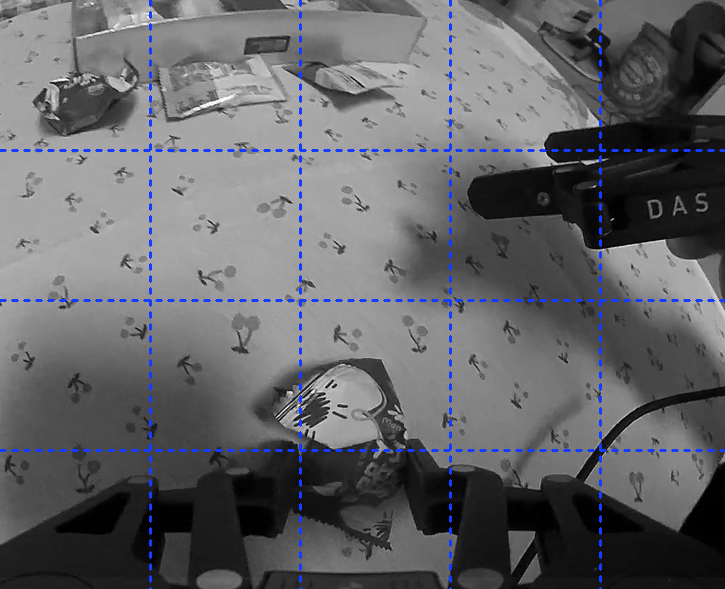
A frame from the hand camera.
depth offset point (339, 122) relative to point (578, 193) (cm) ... 15
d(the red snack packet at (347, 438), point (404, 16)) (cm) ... 30
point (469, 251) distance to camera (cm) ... 24
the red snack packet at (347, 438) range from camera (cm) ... 13
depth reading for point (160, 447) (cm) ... 15
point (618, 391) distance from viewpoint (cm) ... 22
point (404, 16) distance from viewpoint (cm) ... 29
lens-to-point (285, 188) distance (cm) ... 22
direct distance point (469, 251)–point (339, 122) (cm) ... 11
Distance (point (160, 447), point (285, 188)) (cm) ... 14
